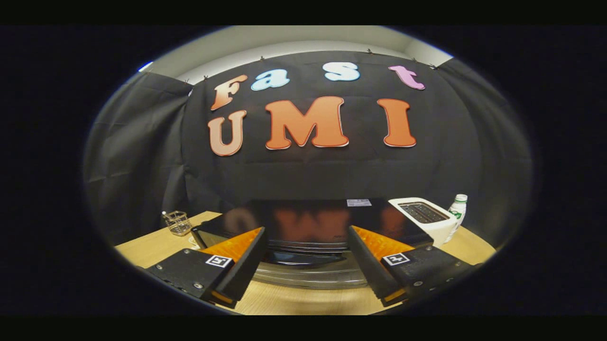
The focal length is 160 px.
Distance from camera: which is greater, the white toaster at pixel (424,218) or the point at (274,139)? the point at (274,139)
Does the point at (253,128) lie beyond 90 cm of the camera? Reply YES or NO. NO
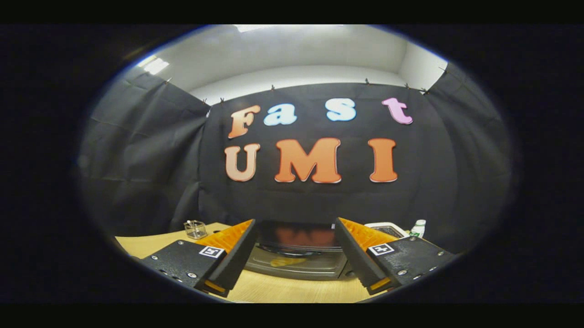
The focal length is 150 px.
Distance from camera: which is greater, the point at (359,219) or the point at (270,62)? the point at (270,62)
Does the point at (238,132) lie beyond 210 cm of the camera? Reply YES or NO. NO
